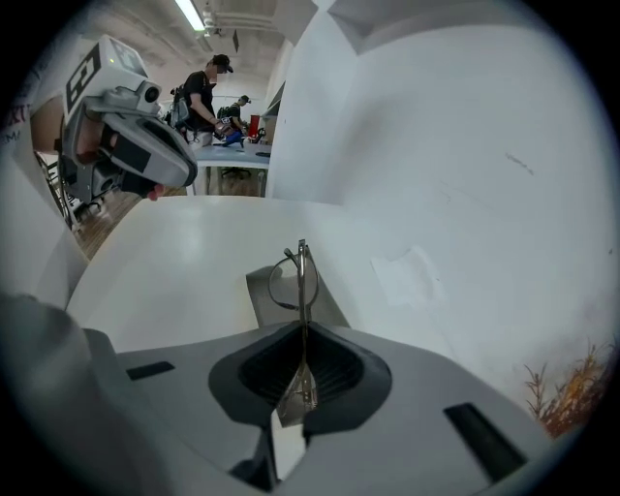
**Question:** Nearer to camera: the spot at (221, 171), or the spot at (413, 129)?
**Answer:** The closer one is the spot at (413, 129).

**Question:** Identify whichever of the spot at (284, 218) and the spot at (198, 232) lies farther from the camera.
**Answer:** That's the spot at (284, 218).

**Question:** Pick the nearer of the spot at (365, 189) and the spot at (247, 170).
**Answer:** The spot at (365, 189), by the look of it.

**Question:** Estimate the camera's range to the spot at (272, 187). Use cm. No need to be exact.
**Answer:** The camera is 59 cm from the spot at (272, 187).

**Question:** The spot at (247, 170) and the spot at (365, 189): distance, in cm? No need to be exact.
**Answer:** approx 257 cm

